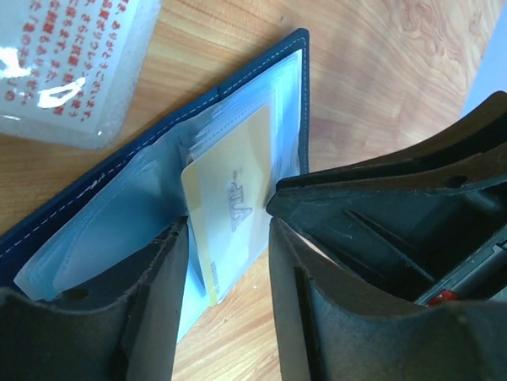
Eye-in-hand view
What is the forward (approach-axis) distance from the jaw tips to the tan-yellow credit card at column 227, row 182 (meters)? 0.014
